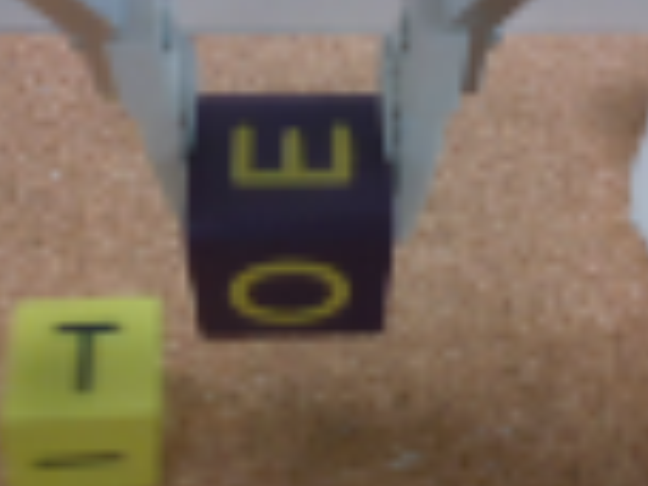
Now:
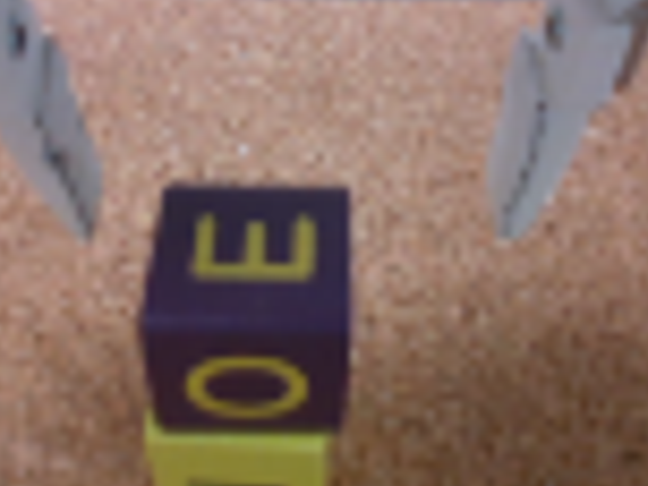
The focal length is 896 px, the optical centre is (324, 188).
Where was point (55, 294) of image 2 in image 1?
out of view
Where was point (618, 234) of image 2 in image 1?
hidden
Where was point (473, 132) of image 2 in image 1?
hidden
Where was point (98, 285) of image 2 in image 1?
out of view
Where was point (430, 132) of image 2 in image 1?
hidden
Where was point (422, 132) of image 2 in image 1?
hidden
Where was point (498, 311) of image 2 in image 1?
hidden
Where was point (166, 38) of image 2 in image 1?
out of view
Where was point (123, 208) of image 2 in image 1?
out of view
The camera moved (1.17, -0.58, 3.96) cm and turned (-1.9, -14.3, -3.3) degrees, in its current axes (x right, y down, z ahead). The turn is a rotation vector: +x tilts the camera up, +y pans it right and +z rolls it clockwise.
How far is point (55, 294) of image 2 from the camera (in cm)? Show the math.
Match in image 1: out of view, so can't triangulate
Depth by eye ≈ 23.7 cm
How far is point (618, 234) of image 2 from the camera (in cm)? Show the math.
Match in image 1: hidden, so can't triangulate
Depth by eye ≈ 25.6 cm
